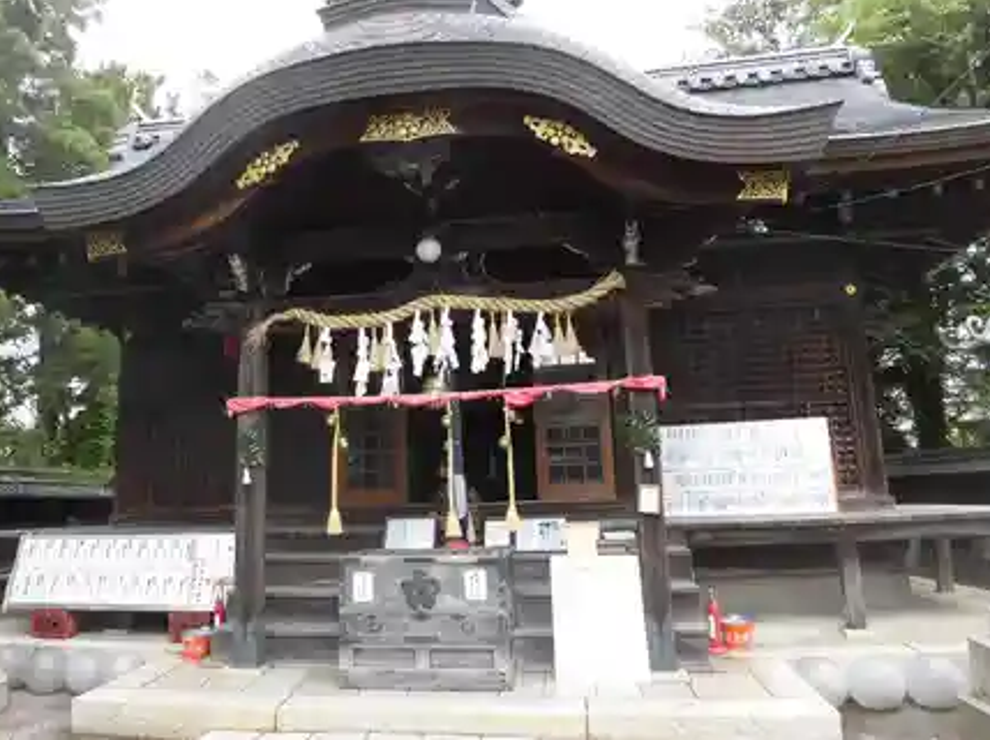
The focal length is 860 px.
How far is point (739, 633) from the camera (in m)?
6.947
